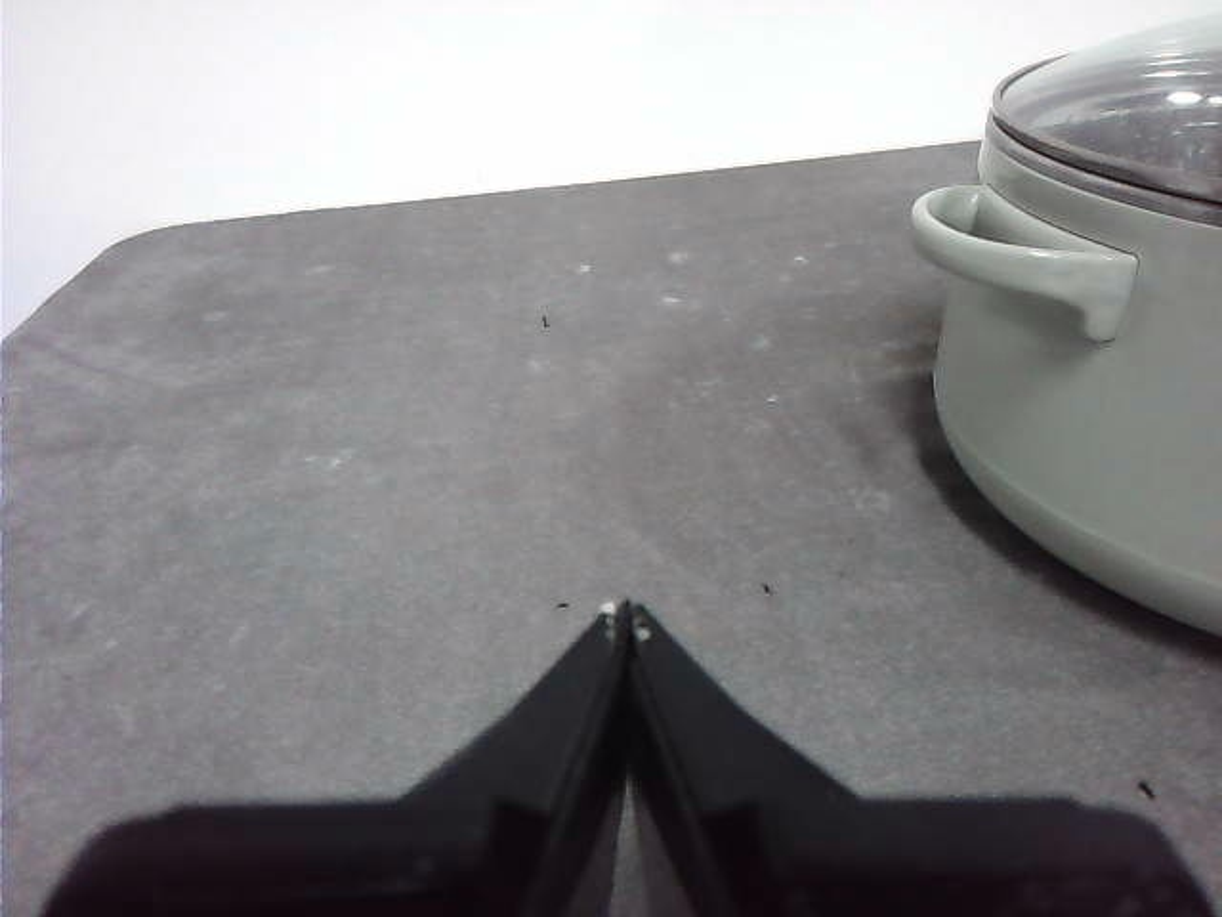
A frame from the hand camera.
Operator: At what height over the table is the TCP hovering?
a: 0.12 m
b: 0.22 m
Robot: a
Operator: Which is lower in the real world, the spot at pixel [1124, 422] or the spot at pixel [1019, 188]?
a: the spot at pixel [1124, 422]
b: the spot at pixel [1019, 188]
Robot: a
